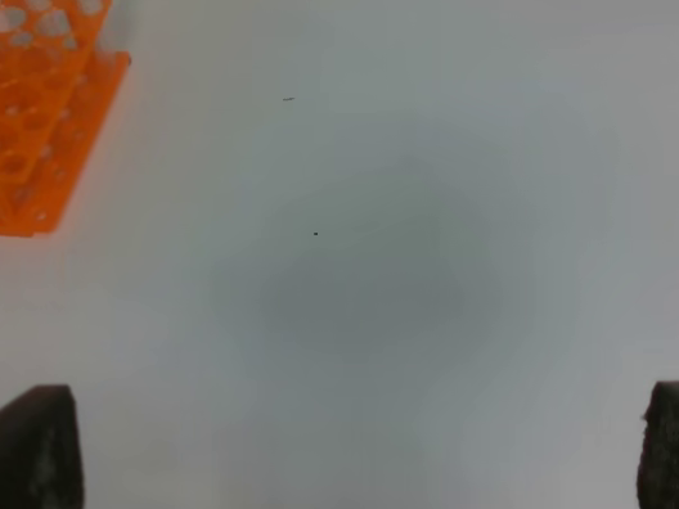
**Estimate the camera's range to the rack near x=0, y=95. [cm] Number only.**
44.5

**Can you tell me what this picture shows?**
A mostly bare, pale surface with a couple of tiny dark marks, part of an orange holed rack at the upper left, and dark gripper fingertips at the lower left and right edges.

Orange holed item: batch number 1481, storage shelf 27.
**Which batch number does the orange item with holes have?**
1481

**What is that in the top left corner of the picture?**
An orange rack with round holes

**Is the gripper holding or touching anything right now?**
No, nothing

